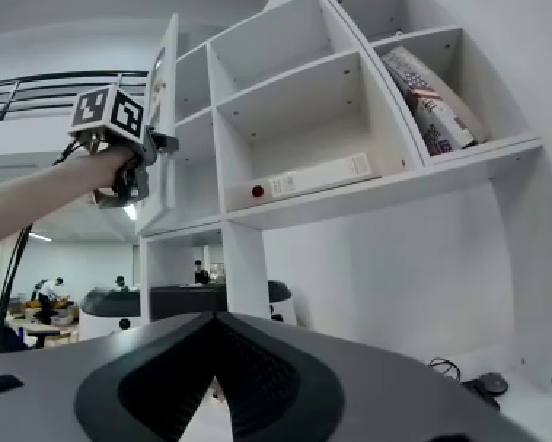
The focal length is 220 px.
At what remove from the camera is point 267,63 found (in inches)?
29.93

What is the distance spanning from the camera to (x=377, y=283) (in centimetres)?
96.7

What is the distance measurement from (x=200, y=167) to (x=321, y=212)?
0.522m

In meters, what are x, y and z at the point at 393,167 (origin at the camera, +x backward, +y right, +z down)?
(-0.509, 0.283, -0.121)

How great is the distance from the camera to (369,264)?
1.014 m

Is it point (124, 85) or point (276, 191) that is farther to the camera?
point (124, 85)

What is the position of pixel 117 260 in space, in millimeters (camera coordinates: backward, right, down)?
(-5019, -4280, 1181)

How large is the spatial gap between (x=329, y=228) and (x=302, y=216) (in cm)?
71.3

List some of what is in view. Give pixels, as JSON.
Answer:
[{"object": "door", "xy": [163, 102]}]

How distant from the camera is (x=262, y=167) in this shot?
0.741 m

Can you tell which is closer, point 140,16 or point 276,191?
point 276,191

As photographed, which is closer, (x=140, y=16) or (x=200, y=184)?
(x=200, y=184)

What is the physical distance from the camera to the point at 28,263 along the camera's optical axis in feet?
11.487

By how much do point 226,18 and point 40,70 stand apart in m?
3.205

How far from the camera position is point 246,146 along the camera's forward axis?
2.353 feet

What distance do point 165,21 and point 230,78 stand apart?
11.758 feet

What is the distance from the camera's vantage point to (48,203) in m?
0.181

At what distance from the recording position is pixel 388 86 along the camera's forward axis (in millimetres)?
413
